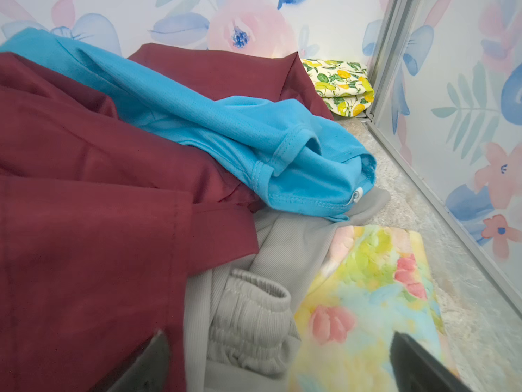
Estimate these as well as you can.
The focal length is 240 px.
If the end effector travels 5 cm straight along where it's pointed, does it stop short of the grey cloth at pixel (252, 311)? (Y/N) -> N.
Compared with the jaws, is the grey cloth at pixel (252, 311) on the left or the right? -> Easy: left.
